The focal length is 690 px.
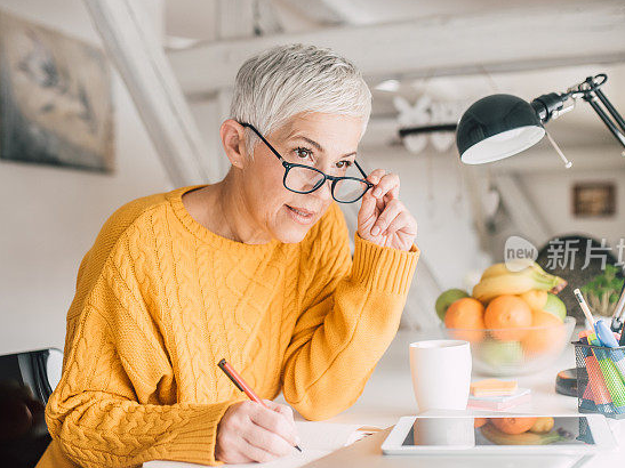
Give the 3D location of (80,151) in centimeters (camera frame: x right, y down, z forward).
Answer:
(-100, -36, 296)

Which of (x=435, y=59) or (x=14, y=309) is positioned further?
(x=14, y=309)

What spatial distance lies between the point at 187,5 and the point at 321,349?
2.67 m

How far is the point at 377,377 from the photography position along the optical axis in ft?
4.86

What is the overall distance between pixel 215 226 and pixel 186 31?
9.16 ft

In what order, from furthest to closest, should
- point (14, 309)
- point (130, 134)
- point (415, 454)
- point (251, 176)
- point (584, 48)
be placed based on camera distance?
point (130, 134) → point (14, 309) → point (584, 48) → point (251, 176) → point (415, 454)

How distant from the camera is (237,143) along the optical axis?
4.19 feet

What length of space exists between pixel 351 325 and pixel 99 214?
2153mm

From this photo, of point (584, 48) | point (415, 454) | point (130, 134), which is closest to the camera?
point (415, 454)

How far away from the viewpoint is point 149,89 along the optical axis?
2165 millimetres

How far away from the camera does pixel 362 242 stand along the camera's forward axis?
123 cm

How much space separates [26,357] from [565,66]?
1733mm

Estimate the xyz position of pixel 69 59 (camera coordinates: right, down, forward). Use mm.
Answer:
(-1029, -736, 2905)

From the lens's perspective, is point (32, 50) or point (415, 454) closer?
point (415, 454)

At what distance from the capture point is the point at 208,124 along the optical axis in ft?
10.5

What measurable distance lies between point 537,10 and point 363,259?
4.24 ft

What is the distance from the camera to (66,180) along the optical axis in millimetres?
2913

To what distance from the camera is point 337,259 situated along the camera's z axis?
1.38m

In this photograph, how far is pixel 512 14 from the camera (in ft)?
7.03

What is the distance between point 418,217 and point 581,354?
135 centimetres

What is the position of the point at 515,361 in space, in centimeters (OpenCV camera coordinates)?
(40, 25, 136)

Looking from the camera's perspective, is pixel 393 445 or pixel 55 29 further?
pixel 55 29

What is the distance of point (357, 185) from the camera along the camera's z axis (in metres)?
1.32
